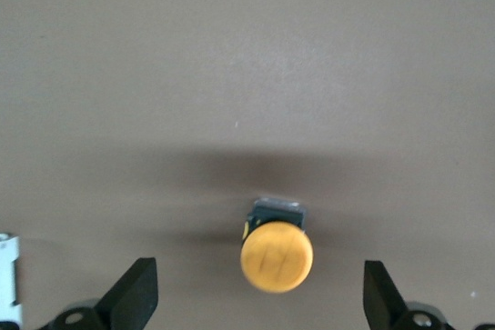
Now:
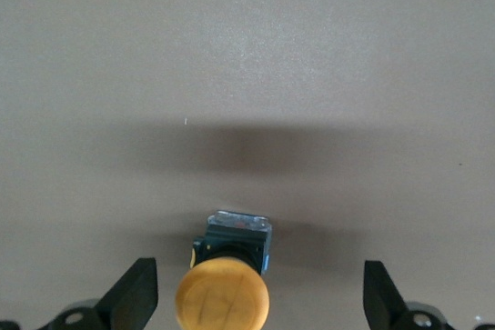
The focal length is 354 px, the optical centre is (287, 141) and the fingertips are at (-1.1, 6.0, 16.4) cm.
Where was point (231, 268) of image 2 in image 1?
[285, 228]
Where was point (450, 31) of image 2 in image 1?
[448, 56]
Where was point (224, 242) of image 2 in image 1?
[271, 218]
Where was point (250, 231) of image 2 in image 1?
[289, 212]
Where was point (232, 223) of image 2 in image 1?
[274, 205]
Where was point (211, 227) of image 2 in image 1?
[258, 208]
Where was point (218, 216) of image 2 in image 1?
[262, 201]
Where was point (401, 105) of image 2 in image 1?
[409, 114]
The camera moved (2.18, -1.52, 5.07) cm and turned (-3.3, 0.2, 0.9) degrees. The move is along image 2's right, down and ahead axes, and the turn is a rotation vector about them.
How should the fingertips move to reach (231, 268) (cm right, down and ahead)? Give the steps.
Same point in image 1: (285, 228)
Lens distortion: small
Without the rotation = (285, 228) rotated by (3.3, -0.2, -0.9) degrees = (285, 207)
Disparity in y = 207 − 268 = -61 px
Pixels from centre = 207 − 141 = 66 px
Depth = (focal length × move down − pixels from centre × move ahead) / disparity = (354 × (-1.52) − 66 × 5.07) / (-61) = (-538.08 − 334.62) / (-61) = -872.7 / (-61) = 14.3 cm
Right of the camera = (x − centre x) × depth / focal length = (231 − 287) × 14.3 / 354 = -2.3 cm
Down from the camera = (y − centre y) × depth / focal length = (268 − 141) × 14.3 / 354 = 5.1 cm
From the fingertips = (right, down, depth) − fingertips = (-2.3, 5.1, 14.3) − (-1.1, 6.0, 16.4) = (-1.2, -0.9, -2.1) cm
Would the fingertips close on that exact spot? maybe
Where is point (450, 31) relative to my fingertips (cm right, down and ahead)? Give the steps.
Same point in image 1: (448, 56)
Lens distortion: small
Without the rotation = (448, 56) rotated by (3.3, -0.2, -0.9) degrees = (448, 32)
Disparity in x = 448 − 450 = -2 px, too small to triangulate
Depth by eye ≈ 21.1 cm
Right of the camera ≈ 9.9 cm
Down from the camera ≈ -6.6 cm
From the fingertips = (right, down, depth) − fingertips = (9.9, -6.6, 21.1) − (-1.1, 6.0, 16.4) = (11.0, -12.6, 4.7) cm
Would the fingertips close on that exact spot? no
